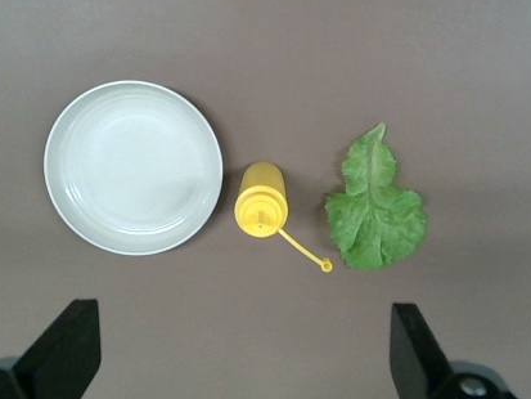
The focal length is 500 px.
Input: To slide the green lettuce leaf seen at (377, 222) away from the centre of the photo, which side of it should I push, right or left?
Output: left
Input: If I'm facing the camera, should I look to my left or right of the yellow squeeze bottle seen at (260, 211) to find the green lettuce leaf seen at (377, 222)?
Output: left
